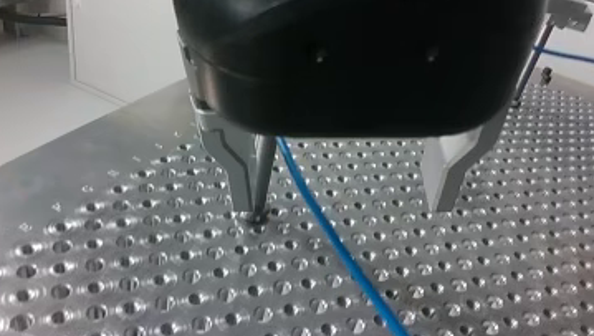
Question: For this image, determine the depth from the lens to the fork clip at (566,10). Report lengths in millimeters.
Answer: 418 millimeters

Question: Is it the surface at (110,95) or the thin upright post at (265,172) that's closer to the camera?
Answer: The thin upright post at (265,172)

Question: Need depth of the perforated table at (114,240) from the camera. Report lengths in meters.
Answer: 0.254 meters

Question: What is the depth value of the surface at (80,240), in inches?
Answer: 9.8 inches

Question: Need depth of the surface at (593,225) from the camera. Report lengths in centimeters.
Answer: 35.5 centimeters

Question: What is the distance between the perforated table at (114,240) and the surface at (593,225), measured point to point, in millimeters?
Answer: 318 millimeters

